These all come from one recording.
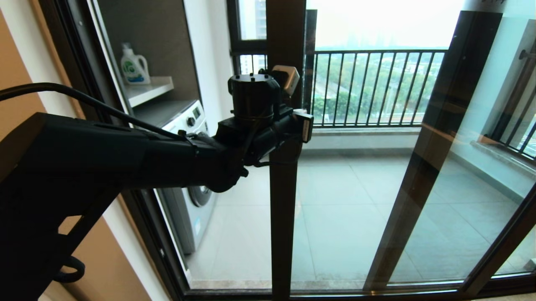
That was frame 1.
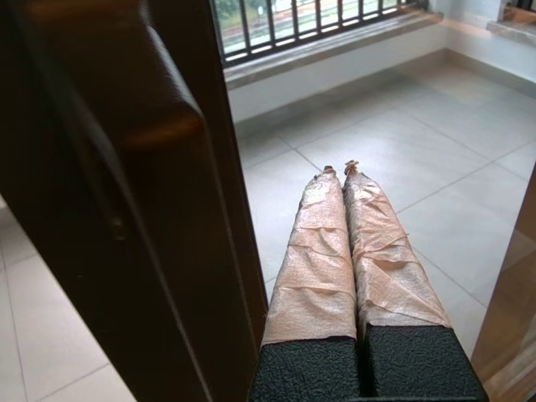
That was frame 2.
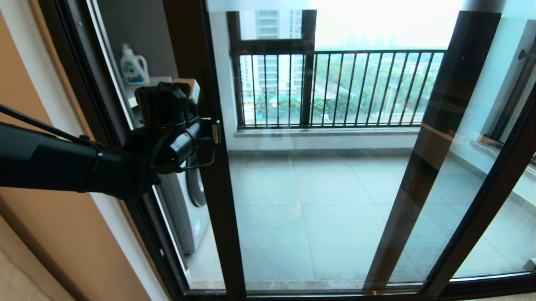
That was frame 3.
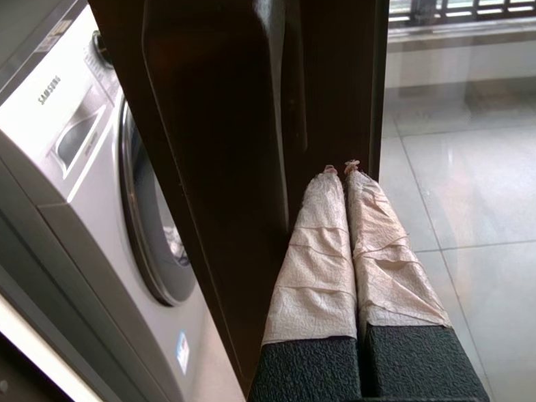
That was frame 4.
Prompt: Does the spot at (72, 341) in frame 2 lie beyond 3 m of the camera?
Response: No.

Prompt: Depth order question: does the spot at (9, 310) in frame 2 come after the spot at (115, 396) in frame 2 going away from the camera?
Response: Yes.

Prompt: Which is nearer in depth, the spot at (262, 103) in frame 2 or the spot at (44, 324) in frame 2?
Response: The spot at (44, 324) in frame 2.

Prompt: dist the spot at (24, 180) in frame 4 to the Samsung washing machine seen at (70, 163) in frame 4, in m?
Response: Around 0.07 m.

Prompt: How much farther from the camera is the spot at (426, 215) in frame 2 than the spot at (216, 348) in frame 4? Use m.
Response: 0.39 m.

